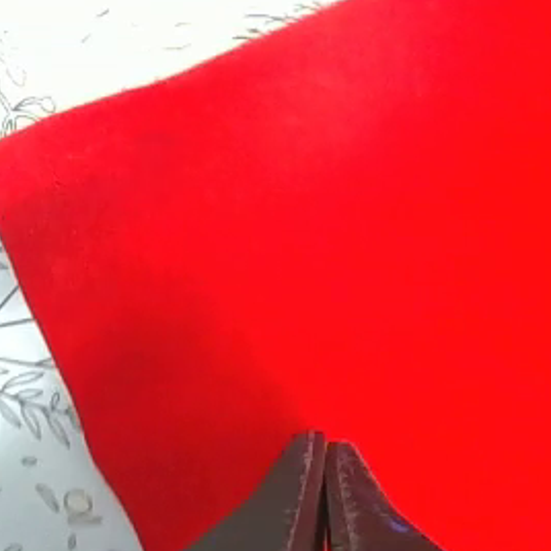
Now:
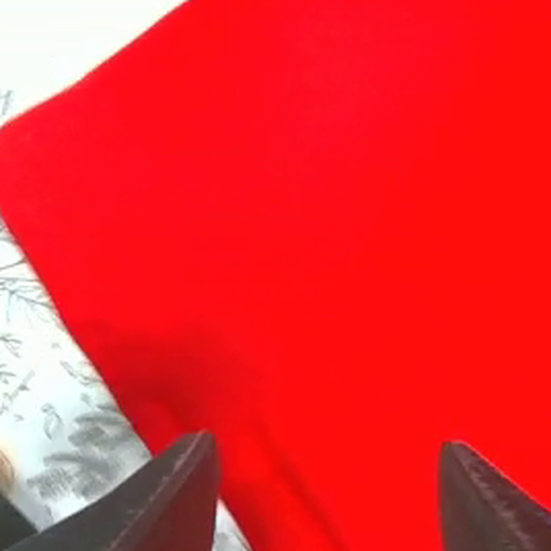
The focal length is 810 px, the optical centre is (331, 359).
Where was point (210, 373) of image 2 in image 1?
hidden
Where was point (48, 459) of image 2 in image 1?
out of view
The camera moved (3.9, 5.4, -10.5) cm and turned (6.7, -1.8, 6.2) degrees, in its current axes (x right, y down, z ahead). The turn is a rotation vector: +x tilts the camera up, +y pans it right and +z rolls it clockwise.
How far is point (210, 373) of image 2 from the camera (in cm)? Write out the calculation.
Match in image 1: hidden, so can't triangulate
Estimated depth ≈ 28.1 cm
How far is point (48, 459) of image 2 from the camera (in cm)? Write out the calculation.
Match in image 1: out of view, so can't triangulate
Estimated depth ≈ 28.6 cm
